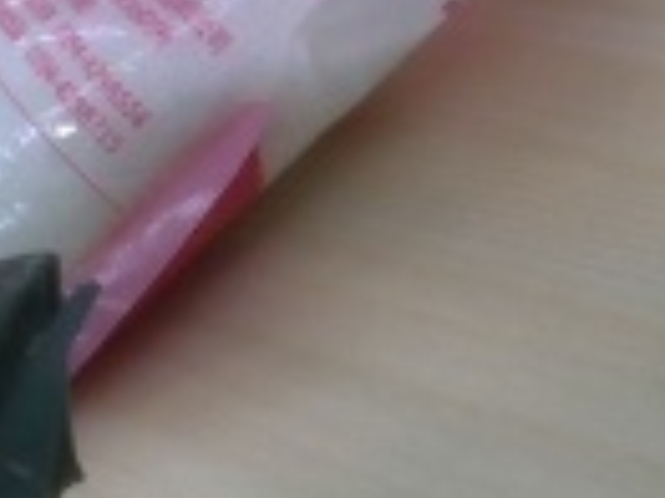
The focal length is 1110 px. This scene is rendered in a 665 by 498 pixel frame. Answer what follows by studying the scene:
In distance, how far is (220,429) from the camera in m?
0.173

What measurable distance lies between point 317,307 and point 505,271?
31 mm

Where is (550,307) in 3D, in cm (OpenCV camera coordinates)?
(3.4, 0.9, 17.4)

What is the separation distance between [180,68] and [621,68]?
88mm

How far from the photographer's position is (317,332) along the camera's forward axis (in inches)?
7.13

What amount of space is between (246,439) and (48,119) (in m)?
0.057

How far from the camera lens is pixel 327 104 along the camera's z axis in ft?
0.542

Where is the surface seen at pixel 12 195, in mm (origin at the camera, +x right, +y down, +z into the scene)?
(-46, -8, 158)

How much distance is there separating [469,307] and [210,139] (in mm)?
50

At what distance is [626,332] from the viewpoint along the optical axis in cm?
16.8

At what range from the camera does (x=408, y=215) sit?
193 mm

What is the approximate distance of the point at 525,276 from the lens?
0.179 meters

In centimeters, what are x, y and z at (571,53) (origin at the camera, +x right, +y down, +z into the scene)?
(4.5, -3.7, 20.8)

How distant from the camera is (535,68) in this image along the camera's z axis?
0.208 meters

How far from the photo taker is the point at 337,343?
0.587ft

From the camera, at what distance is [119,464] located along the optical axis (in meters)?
0.173

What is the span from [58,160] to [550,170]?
0.084m

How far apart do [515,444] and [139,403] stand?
2.41 inches
